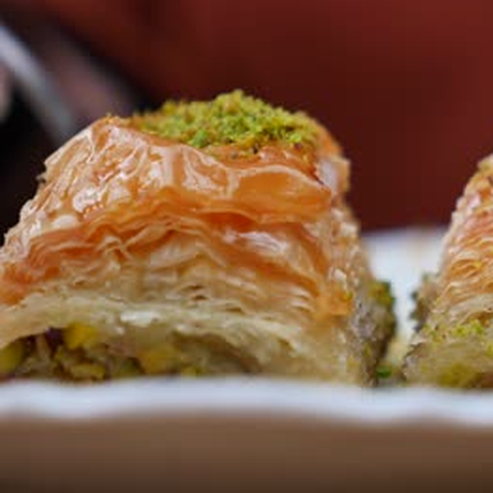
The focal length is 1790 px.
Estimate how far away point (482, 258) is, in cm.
24.0
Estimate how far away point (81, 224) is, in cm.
22.4
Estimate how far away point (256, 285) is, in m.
0.224
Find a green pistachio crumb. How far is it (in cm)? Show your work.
Location: (228, 123)
Opposite edges: (132, 119), (317, 127)
Size in the image = sqrt((317 - 132)^2 + (127 - 119)^2) = 185 px
True size: about 2.5 cm
Depth = focal length * true size / size in the image = 1790 * 2.5 / 185 = 24.2 cm
